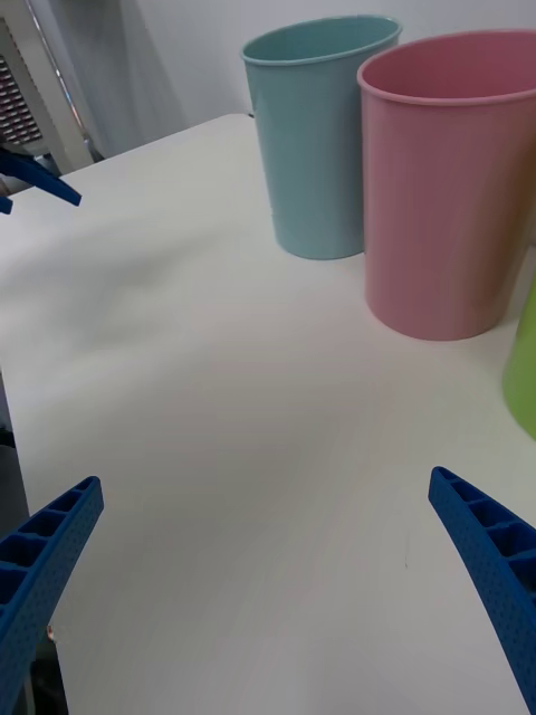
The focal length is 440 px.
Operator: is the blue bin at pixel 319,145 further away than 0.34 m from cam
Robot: yes
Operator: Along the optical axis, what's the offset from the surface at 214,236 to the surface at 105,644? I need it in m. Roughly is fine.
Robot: -0.33 m
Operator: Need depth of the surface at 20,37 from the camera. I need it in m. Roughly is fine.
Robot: 1.49 m
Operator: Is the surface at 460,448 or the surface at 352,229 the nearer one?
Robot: the surface at 460,448
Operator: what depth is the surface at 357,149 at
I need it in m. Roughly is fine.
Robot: 0.45 m
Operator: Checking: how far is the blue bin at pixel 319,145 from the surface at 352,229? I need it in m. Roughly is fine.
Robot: 0.11 m
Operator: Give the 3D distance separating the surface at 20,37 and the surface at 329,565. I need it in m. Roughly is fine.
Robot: 1.94 m
